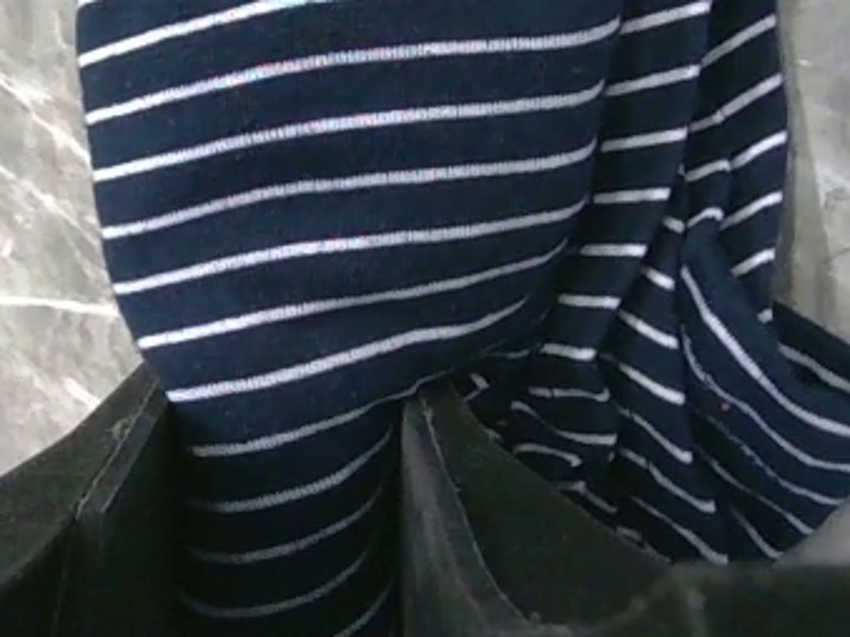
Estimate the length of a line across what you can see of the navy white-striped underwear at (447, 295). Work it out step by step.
Physical span: about 7.5 cm
Opposite edges: (141, 348), (781, 238)
Span in pixels = sqrt((781 - 141)^2 + (348 - 238)^2) = 649 px
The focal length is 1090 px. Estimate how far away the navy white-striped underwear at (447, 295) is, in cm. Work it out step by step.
Distance from the camera = focal length * physical span / span in pixels = 1090 * 7.5 / 649 = 12.6 cm
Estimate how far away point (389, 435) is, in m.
0.13
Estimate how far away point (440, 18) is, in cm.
11.3
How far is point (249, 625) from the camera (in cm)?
12.9
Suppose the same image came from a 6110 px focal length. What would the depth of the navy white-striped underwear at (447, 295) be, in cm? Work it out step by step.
Distance from the camera = focal length * physical span / span in pixels = 6110 * 7.5 / 649 = 70.6 cm
